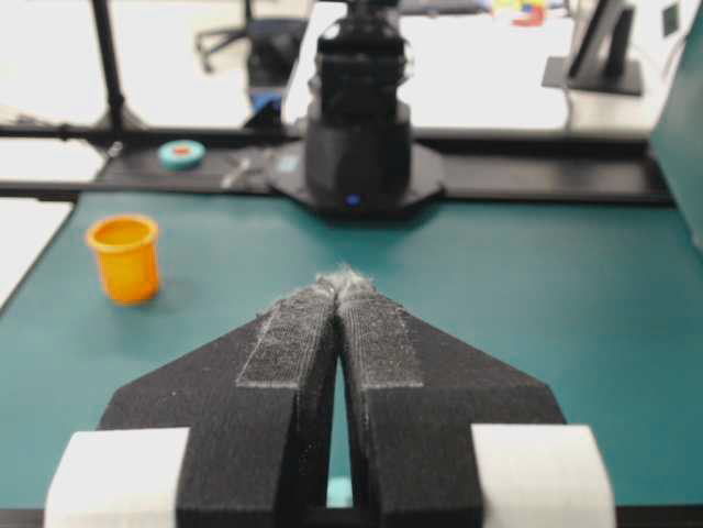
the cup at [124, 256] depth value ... 0.602 meters.
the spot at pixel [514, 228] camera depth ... 0.757 meters.
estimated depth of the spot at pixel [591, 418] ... 0.519 meters.
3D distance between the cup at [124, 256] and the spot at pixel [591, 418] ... 0.393 meters.
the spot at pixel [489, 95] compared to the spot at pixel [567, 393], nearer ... The spot at pixel [567, 393].
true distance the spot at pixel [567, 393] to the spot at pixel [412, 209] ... 0.291 meters.
